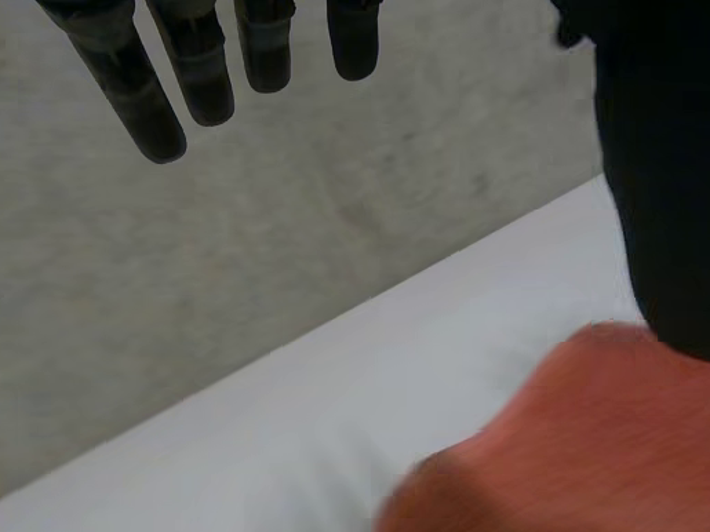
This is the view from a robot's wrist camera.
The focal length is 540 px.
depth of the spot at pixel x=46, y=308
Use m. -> 0.589 meters
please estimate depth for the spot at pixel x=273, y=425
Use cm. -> 47.9 centimeters
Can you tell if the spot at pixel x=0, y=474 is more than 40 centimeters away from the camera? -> yes
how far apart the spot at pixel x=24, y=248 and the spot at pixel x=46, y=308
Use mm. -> 66 millimeters
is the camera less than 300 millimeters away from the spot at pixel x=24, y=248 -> no
